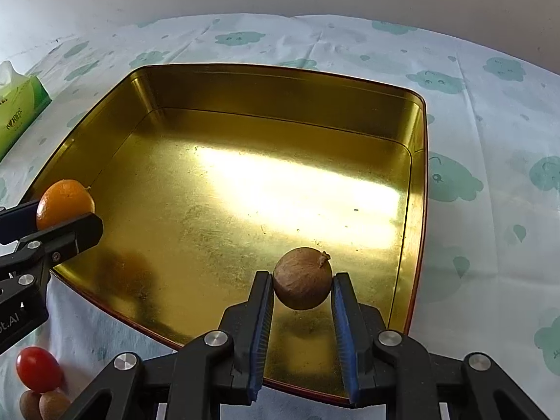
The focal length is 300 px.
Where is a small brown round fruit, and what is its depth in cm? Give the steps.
Position in the image: (301, 273)
Edge pixels: (302, 247), (302, 310)
Span in the image = 310 - 247 = 63 px
True span ≈ 2.5 cm
Distance from the camera = focal length · true span / span in the image = 300 · 2.5 / 63 = 11.9 cm
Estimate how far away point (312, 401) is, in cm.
12.2
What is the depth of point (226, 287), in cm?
15.8
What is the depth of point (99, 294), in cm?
15.4
